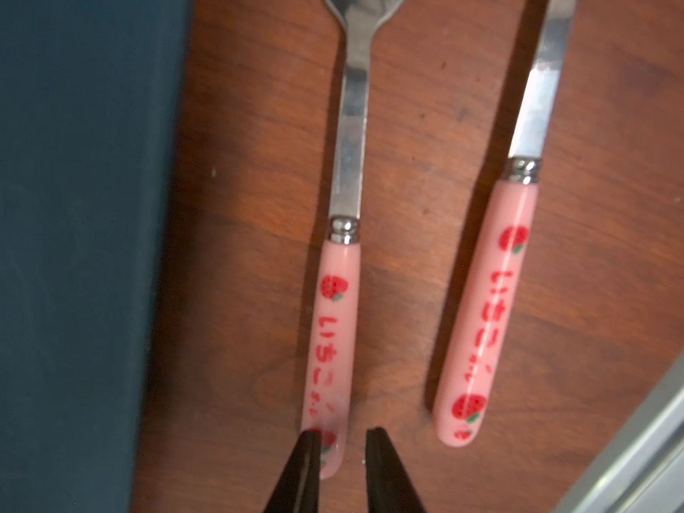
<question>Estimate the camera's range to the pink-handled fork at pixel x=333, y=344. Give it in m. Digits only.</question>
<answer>0.085</answer>
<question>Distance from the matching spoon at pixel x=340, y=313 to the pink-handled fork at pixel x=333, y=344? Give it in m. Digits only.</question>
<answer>0.009</answer>
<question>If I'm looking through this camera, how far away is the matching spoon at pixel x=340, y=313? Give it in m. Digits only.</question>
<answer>0.083</answer>
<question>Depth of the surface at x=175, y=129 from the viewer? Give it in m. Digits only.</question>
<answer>0.075</answer>
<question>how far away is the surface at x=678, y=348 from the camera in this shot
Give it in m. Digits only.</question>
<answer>0.098</answer>
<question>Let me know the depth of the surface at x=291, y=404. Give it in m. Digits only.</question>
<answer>0.104</answer>
